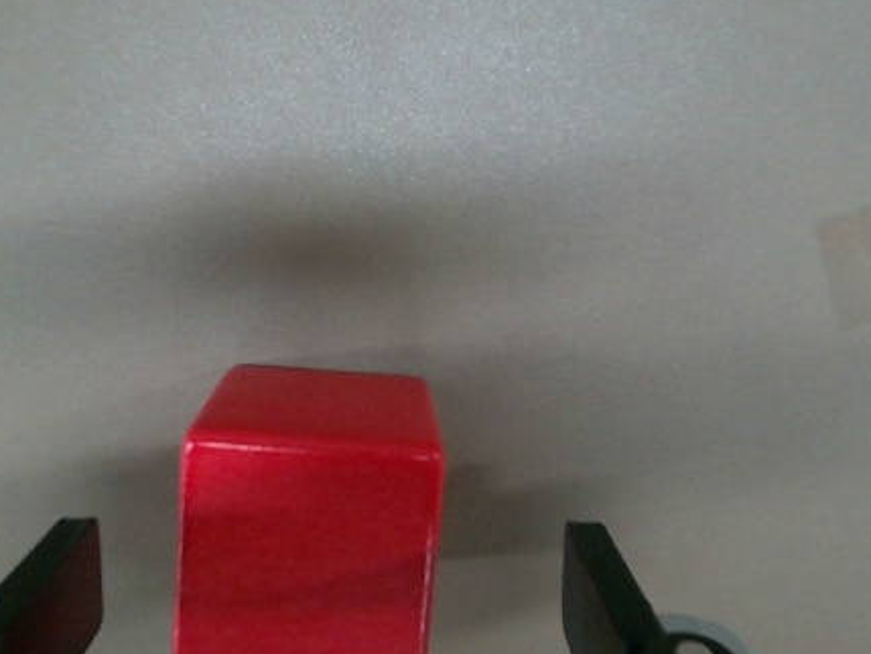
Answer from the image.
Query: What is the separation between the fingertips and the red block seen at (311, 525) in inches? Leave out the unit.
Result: 0.7
